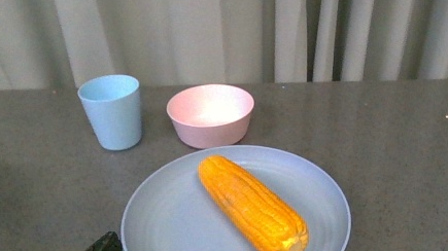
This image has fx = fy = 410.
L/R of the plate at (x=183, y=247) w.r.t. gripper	left
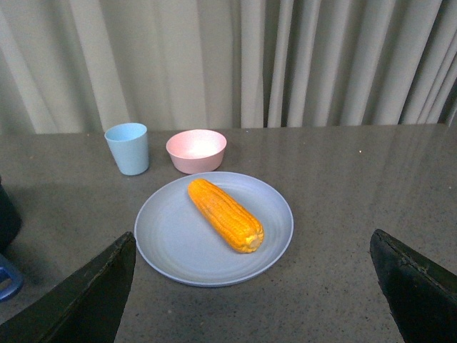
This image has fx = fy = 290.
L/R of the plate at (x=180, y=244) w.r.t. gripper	left
